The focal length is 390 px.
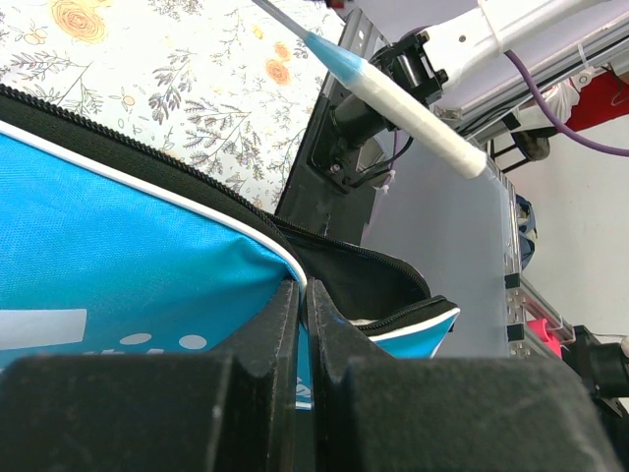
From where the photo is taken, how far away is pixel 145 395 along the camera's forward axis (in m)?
0.03

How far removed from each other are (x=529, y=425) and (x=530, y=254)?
8.571ft

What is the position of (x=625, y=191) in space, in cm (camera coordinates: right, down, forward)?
(183.2, -27.8, 218.7)

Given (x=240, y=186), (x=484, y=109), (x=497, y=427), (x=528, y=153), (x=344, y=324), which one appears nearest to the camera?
(x=497, y=427)

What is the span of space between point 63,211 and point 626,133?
115.77 inches

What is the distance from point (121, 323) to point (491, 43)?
1.390ft

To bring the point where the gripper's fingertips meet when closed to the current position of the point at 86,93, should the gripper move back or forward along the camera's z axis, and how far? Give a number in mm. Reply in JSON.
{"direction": "forward", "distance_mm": 159}

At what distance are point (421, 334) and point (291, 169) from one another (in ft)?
1.00

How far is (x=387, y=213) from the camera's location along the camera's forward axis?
54.3 cm

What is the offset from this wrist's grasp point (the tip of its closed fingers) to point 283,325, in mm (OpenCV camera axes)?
(-4, 3, -54)

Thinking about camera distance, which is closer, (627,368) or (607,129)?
(627,368)

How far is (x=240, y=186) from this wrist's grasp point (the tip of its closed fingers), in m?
0.25

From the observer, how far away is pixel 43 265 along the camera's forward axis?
0.354 feet

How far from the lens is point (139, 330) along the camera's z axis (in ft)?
0.44

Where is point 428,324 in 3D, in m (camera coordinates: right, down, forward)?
(0.056, 0.039, 0.176)

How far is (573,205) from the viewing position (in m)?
2.35

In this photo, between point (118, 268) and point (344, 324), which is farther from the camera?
point (118, 268)

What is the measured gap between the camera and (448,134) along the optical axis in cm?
33.8

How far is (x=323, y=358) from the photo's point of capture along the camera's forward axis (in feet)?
0.24

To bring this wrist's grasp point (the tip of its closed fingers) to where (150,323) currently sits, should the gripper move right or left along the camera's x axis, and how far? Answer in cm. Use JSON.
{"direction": "left", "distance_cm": 5.3}

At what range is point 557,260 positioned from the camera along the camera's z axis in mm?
2278

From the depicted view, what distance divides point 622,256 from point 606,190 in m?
0.43

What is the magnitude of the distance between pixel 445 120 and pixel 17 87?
0.70 metres

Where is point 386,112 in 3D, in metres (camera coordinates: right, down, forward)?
(0.068, -0.107, 0.325)

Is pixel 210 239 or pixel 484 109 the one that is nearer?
pixel 210 239

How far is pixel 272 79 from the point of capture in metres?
0.47

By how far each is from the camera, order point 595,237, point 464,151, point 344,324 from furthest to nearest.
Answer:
1. point 595,237
2. point 464,151
3. point 344,324
